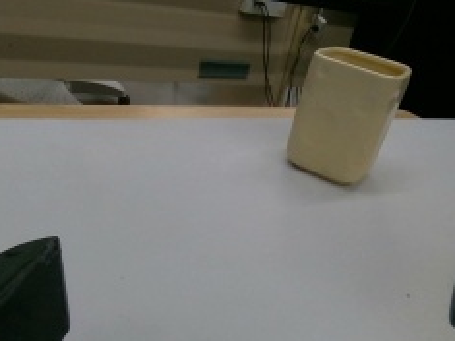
Which side of the frame should the arm head for if it wants to avoid the cup: right or left?
1) left 2) right
1)
To slide the cup away from the centre of the photo, which side of it should you push on, right or left?
1) right 2) left
2)
